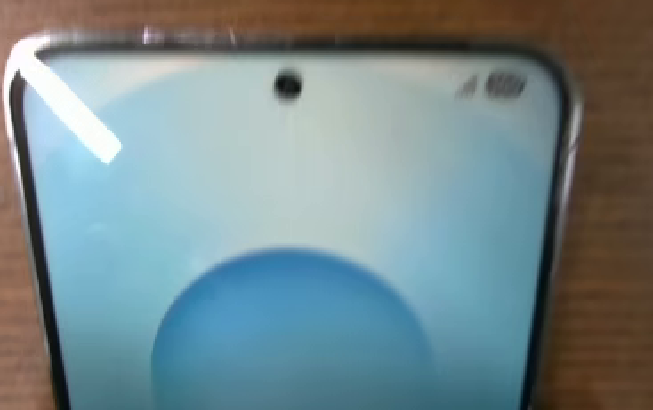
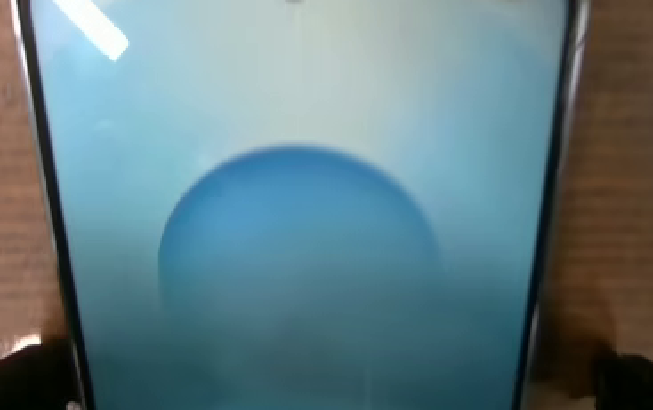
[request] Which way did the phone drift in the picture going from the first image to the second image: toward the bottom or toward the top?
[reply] Toward the top.
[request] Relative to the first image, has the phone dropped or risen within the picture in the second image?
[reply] Risen.
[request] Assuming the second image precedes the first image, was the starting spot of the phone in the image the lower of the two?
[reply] No.
